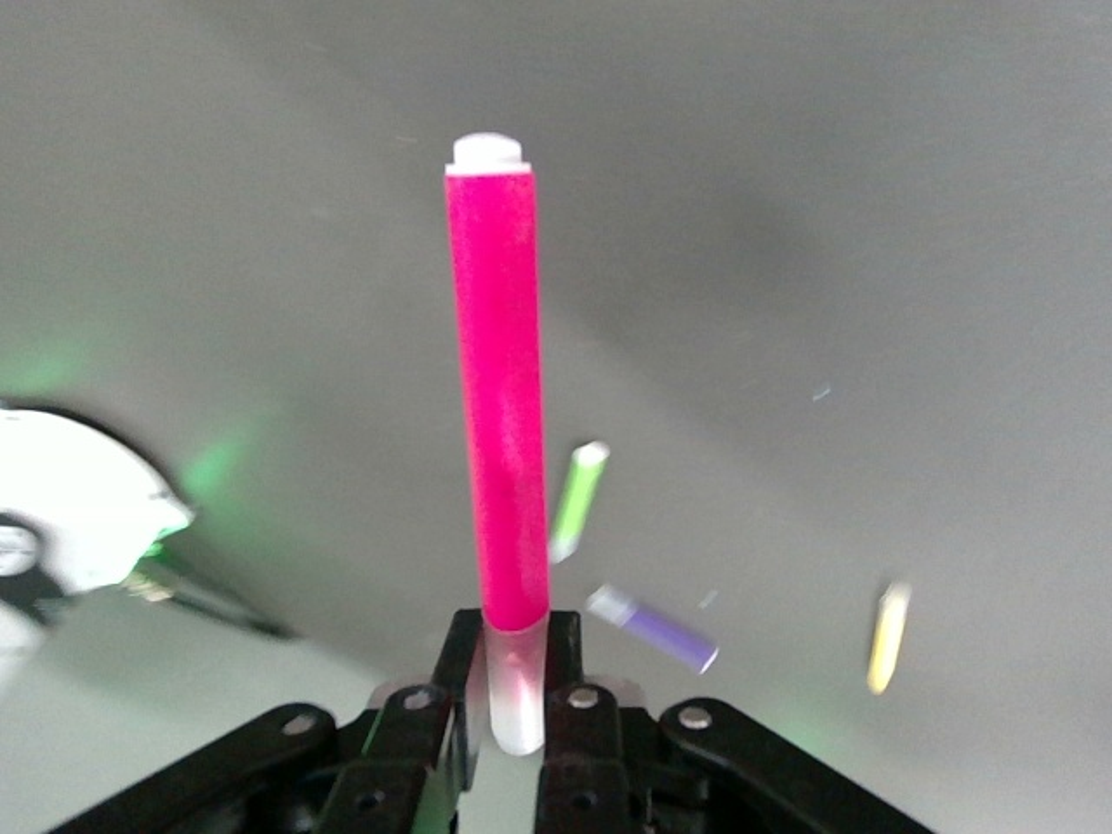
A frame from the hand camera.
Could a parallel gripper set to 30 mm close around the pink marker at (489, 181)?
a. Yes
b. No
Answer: a
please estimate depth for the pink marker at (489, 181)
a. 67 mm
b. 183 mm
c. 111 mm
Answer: c
